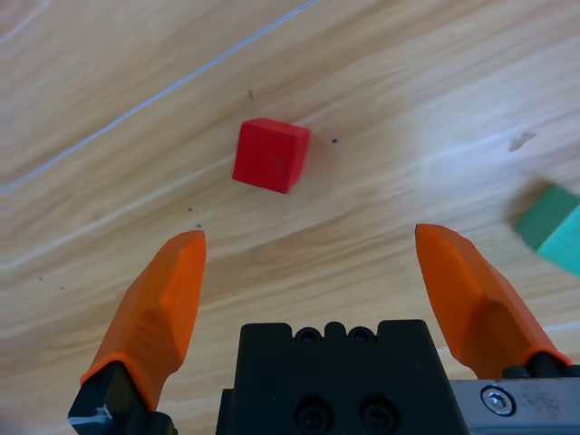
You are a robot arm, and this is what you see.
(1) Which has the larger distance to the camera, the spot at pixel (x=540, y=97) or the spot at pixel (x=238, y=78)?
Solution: the spot at pixel (x=238, y=78)
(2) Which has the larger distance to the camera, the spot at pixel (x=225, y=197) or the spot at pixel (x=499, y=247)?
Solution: the spot at pixel (x=225, y=197)
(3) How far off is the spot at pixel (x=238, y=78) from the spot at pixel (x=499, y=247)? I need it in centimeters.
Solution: 22.7 cm
